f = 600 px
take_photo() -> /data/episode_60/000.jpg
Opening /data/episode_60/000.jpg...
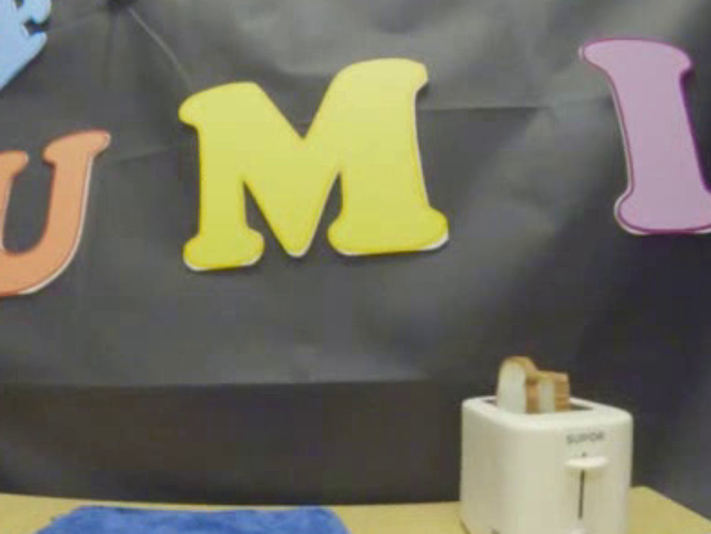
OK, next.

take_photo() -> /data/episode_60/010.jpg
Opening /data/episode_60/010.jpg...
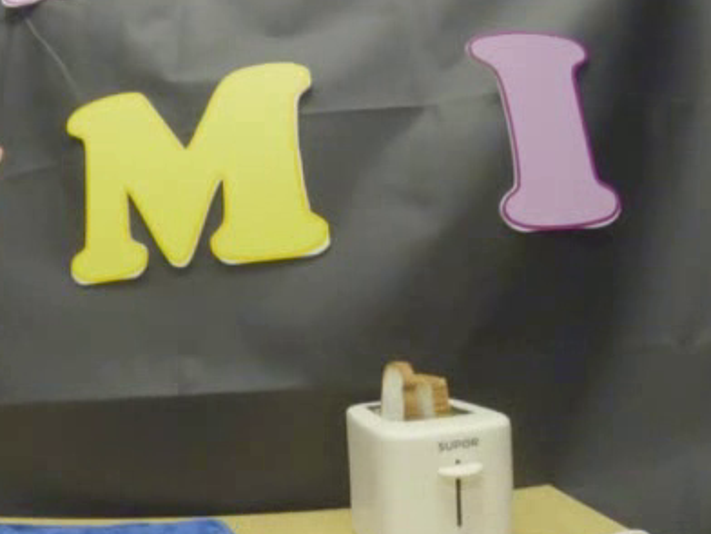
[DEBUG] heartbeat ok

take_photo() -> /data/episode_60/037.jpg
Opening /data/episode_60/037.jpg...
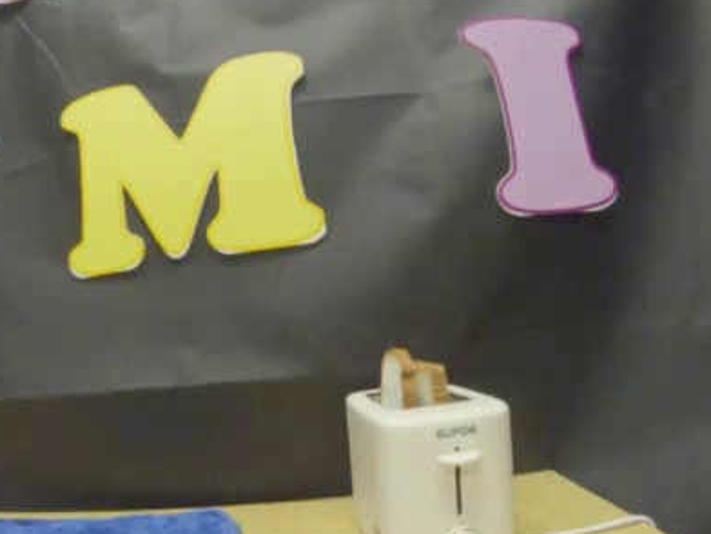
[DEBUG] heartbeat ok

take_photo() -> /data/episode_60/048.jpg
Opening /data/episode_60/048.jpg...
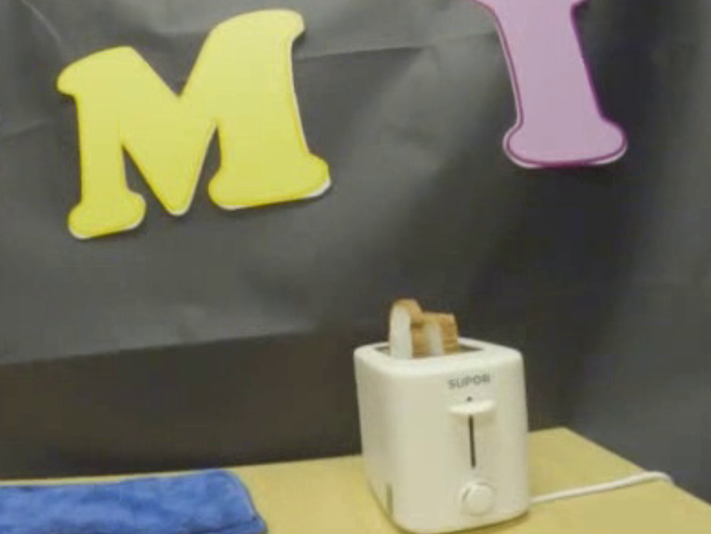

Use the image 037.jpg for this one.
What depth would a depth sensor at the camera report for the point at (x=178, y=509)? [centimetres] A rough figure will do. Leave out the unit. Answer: 67
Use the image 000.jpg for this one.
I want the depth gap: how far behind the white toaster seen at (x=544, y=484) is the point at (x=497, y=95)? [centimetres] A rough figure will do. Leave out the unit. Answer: 32
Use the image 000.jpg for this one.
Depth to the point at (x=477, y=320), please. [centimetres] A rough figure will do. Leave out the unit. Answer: 69
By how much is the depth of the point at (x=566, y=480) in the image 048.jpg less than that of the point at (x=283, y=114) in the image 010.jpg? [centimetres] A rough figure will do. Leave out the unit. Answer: 25
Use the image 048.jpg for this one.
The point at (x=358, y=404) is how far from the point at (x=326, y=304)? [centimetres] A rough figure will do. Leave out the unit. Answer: 14
